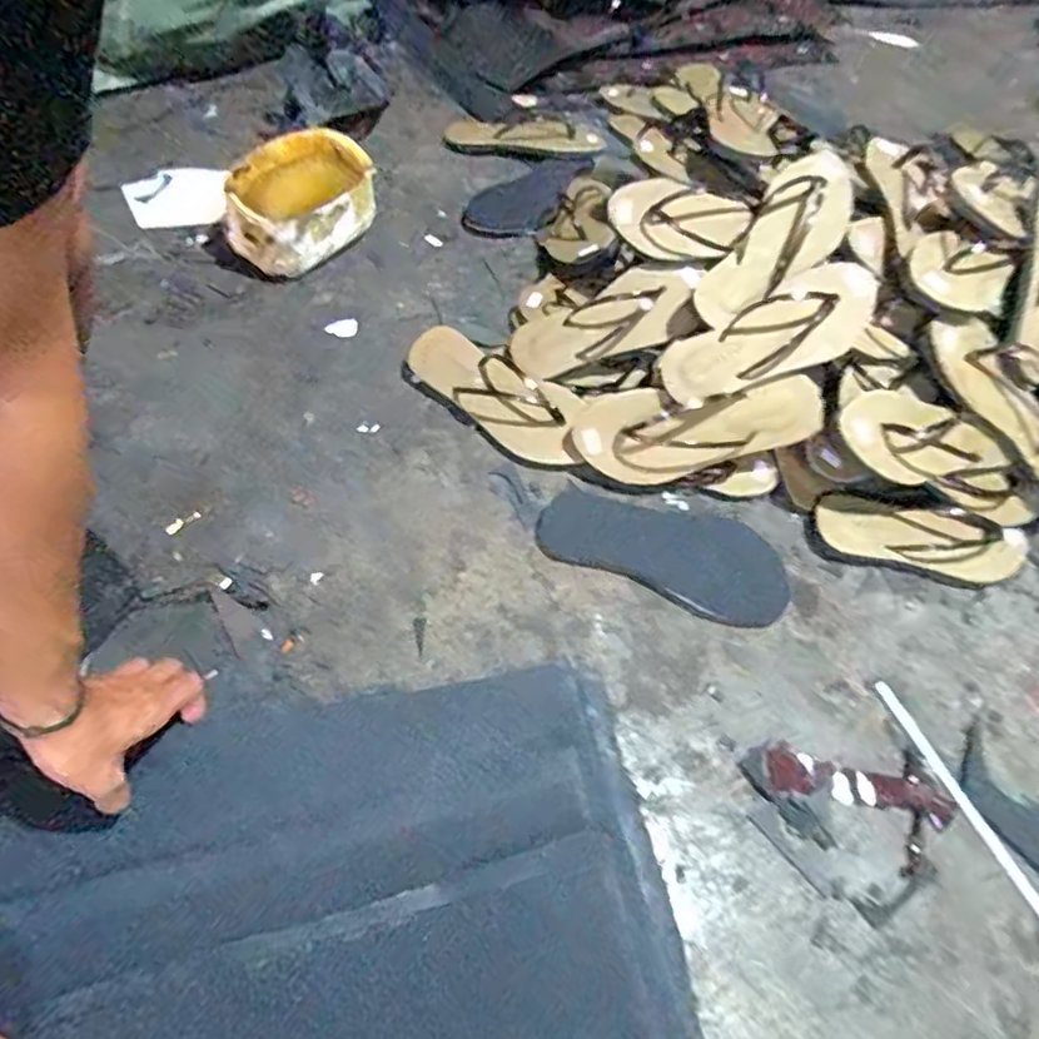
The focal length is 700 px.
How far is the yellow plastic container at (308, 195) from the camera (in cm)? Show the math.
Edge pixels: (225, 204), (376, 204)
Actual size ≈ 19.5 cm
Size in the image = 376 - 225 = 151 px
Distance = focal length × actual size / size in the image = 700 × 19.5 / 151 = 90.4 cm
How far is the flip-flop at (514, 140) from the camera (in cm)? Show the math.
Edge pixels: (443, 138), (603, 138)
Actual size ≈ 25.6 cm
Size in the image = 603 - 443 = 160 px
Distance = focal length × actual size / size in the image = 700 × 25.6 / 160 = 112.0 cm
